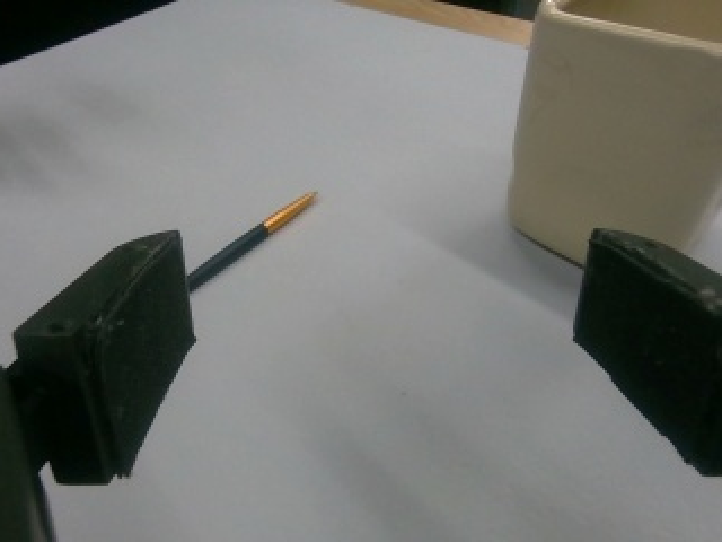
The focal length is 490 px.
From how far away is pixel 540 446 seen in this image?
17.3 cm

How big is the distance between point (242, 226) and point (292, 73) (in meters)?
0.19

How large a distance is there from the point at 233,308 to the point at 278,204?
3.09 inches

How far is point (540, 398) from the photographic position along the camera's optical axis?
0.19 m

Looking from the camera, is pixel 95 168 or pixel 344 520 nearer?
pixel 344 520

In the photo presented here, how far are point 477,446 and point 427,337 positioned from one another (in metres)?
0.05

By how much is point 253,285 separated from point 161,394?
0.522 ft

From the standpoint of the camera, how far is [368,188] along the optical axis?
289 millimetres

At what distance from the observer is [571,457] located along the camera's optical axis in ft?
0.56

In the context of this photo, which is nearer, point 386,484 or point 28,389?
point 28,389

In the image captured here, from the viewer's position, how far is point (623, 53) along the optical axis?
0.17 meters

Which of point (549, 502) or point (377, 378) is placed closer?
point (549, 502)

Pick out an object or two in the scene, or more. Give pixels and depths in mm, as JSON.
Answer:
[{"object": "pencil", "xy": [253, 240], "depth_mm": 261}, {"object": "cup", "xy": [650, 125], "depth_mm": 172}]

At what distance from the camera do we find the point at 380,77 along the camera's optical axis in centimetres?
38.9

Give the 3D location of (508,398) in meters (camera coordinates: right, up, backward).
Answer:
(0.056, -0.048, -0.187)

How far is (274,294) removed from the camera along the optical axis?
0.24 metres

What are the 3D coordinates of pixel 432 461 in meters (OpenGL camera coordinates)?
(0.025, -0.067, -0.173)

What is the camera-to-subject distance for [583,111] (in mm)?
186
